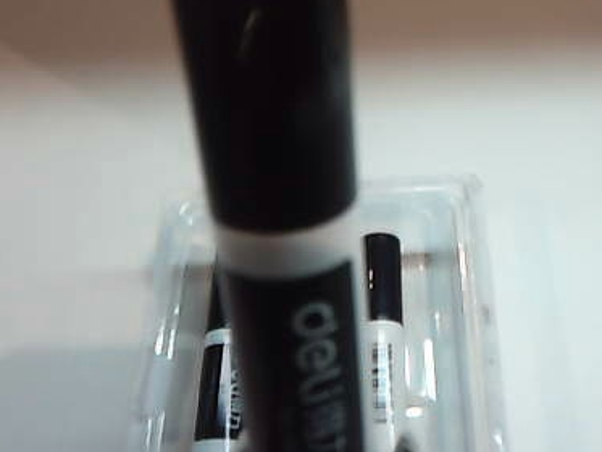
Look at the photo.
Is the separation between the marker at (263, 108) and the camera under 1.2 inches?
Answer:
nope
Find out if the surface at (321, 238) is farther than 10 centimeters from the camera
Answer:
nope
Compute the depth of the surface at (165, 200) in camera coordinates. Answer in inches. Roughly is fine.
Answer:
11 inches
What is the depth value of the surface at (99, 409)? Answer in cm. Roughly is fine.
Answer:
25 centimeters
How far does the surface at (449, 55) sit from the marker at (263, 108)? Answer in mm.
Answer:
259 millimeters
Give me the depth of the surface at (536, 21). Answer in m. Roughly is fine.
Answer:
0.30 meters
